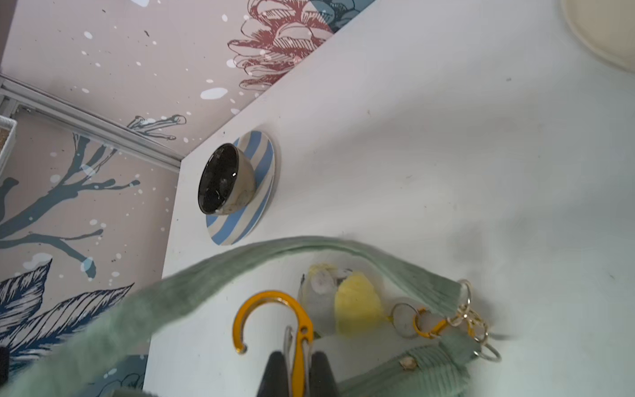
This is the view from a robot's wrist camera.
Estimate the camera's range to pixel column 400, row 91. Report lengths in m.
approx. 0.361 m
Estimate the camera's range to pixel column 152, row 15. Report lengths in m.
approx. 0.487 m
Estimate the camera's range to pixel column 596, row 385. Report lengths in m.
approx. 0.198 m
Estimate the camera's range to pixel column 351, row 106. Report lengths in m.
approx. 0.408 m
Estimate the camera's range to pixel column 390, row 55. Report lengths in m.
approx. 0.388 m
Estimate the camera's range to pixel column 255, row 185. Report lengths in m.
approx. 0.492 m
